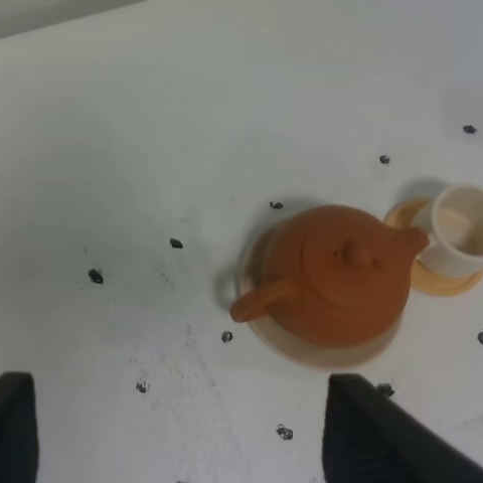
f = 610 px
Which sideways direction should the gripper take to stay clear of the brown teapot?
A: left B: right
A
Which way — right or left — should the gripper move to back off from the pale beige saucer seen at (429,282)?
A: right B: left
B
